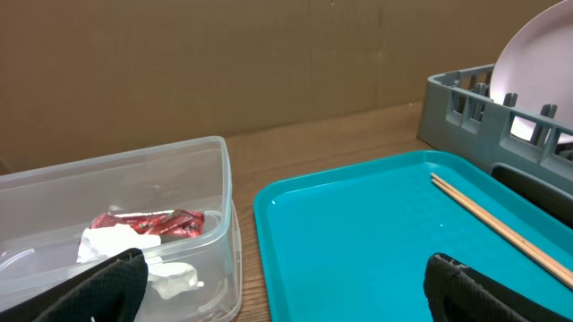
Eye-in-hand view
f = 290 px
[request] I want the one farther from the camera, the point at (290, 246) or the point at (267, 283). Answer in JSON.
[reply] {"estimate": "point at (290, 246)"}
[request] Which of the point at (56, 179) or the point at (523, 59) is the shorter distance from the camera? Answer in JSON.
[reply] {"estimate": "point at (56, 179)"}
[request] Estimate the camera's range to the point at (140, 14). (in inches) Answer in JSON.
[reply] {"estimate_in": 18.8}
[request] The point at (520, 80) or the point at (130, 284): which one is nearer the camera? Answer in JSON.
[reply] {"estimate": "point at (130, 284)"}
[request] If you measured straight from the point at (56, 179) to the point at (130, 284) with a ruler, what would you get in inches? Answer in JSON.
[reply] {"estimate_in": 12.9}
